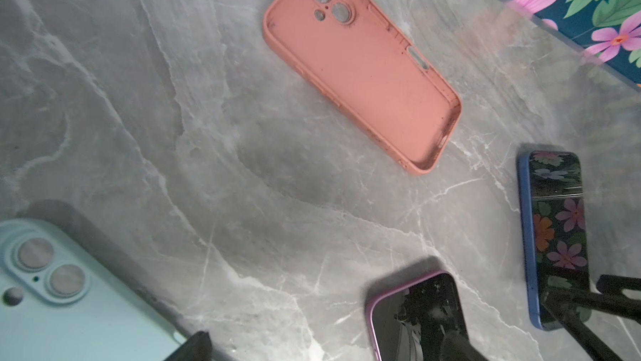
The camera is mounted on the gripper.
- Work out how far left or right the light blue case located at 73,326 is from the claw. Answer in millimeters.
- left: 123 millimeters
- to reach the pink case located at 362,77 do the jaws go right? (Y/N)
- Y
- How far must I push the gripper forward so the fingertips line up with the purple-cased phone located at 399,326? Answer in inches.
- 1.8 inches
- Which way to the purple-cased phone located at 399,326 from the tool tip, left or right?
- right
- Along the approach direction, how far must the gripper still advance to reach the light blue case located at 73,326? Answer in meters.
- 0.019 meters
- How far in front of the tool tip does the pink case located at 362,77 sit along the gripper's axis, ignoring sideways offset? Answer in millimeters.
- 133 millimeters
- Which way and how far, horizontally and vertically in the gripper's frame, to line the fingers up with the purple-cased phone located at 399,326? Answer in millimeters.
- right: 49 millimeters, down: 49 millimeters
